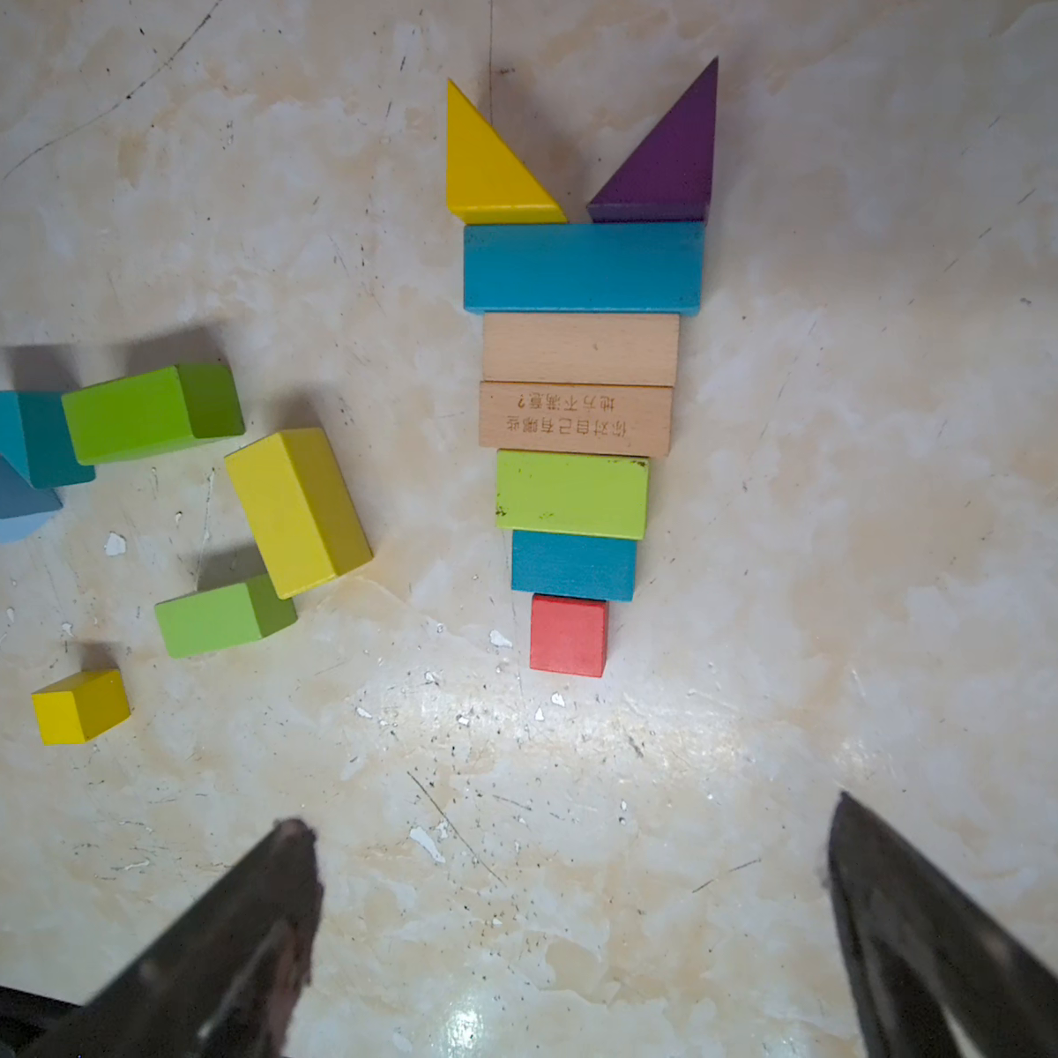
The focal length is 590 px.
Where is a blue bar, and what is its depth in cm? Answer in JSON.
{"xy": [579, 567], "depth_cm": 23.6}
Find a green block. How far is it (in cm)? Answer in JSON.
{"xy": [555, 494], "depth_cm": 23.3}
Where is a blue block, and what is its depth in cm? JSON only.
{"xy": [532, 266], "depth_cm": 22.2}
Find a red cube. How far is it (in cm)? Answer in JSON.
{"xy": [568, 622], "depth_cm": 23.9}
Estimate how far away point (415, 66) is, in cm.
23.5
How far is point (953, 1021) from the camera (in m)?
0.07
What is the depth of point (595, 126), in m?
0.23
